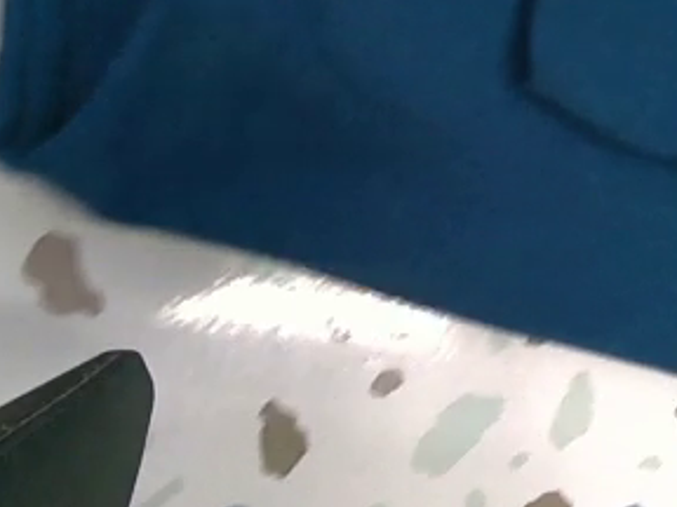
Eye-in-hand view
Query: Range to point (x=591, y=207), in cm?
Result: 23 cm
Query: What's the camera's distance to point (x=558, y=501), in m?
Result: 0.25 m
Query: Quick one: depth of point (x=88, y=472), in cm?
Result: 13 cm
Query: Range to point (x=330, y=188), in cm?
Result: 20 cm
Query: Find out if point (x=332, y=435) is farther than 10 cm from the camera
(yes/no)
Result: yes
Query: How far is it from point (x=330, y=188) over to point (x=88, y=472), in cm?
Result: 9 cm
